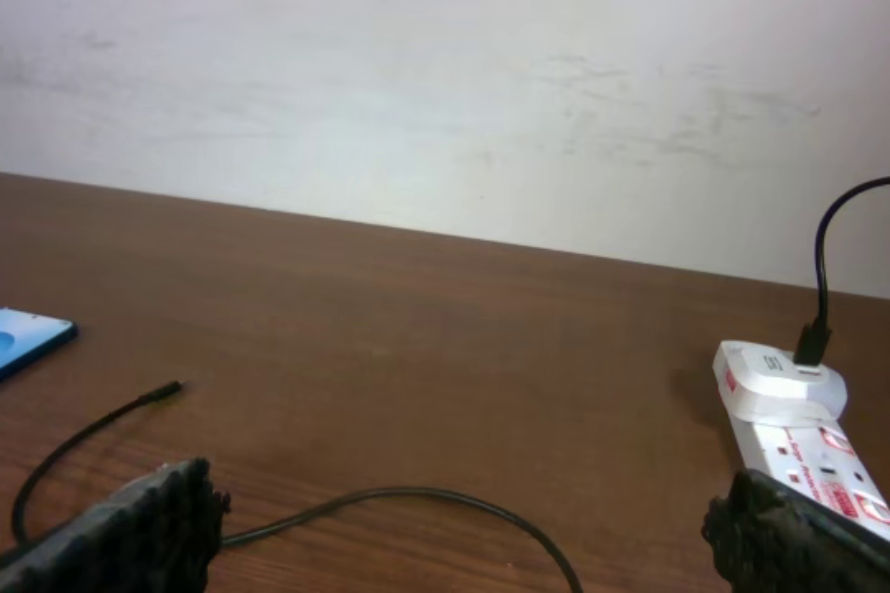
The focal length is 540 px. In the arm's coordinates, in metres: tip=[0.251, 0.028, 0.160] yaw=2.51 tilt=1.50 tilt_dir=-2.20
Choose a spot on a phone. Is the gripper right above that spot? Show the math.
Phone: pixel (10, 336)
Where the gripper would land: below the picture
Gap right in the picture ≈ -0.332 m
Gap up in the picture ≈ 0.255 m
Picture right, in the arm's axes = (cos(yaw), sin(yaw)) = (cos(2.51), sin(2.51)) = (-0.807, 0.590)
Picture up, in the arm's axes = (-sin(yaw), cos(yaw)) = (-0.590, -0.807)
Move = gap right · picture right + gap up · picture up = -0.332 · (-0.807, 0.590) + 0.255 · (-0.590, -0.807) = (0.117, -0.402) m
Goal = tip + move = (0.251, 0.028) + (0.117, -0.402) = (0.368, -0.374) m
Length of the move = √(0.117² + (-0.402)²) = 0.419 m
Lined up (within 0.02 m)? 0.419 ≥ 0.02, so no
